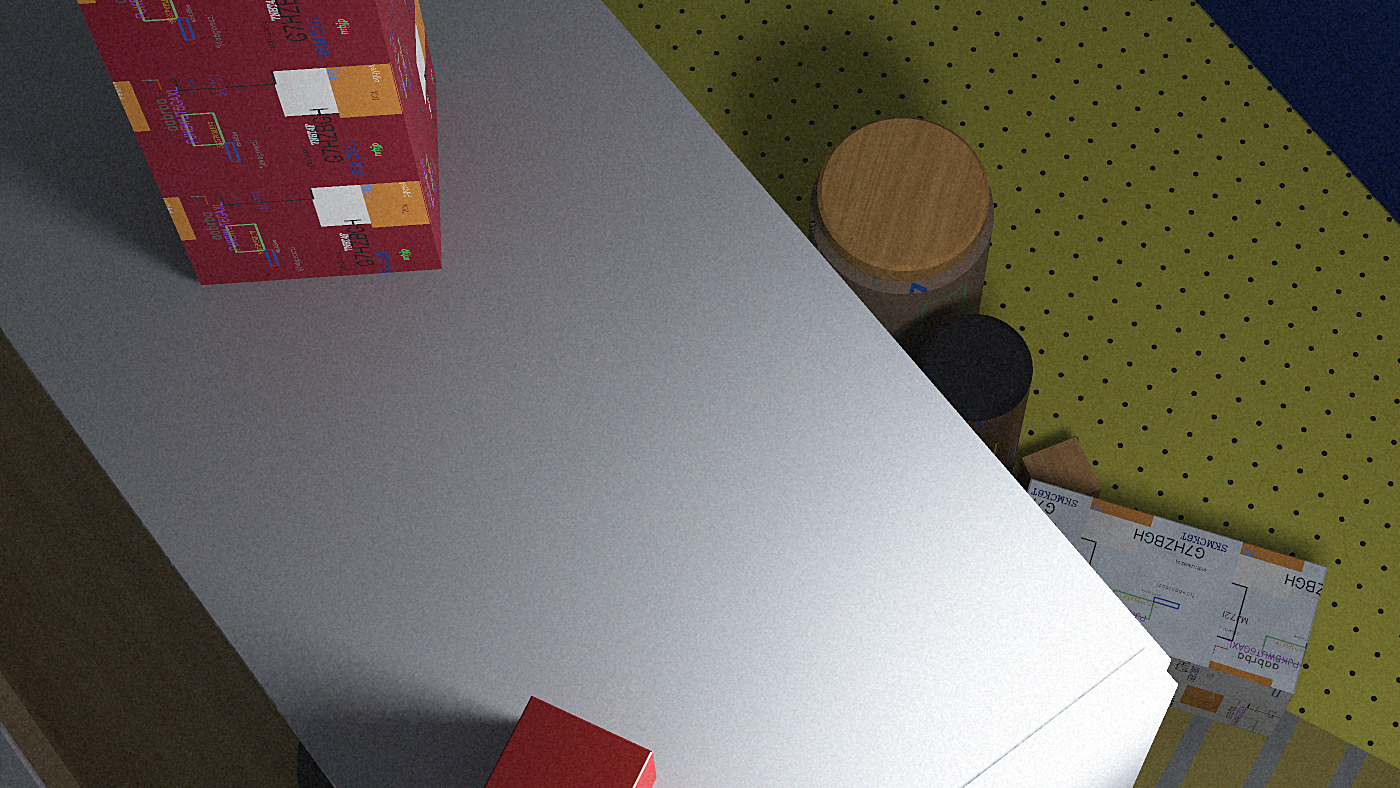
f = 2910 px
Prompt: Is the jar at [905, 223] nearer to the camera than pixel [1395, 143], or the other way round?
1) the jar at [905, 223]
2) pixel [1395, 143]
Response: 1

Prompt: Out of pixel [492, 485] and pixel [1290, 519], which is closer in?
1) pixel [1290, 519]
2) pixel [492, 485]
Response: 2

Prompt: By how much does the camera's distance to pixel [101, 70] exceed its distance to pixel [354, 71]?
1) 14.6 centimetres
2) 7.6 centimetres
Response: 1

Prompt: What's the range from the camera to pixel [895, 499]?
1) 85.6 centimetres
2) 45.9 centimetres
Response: 1

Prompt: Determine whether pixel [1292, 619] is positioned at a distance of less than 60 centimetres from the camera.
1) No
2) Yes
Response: 1

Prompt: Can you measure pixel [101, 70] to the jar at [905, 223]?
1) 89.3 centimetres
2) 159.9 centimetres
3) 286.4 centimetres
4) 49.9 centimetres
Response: 4

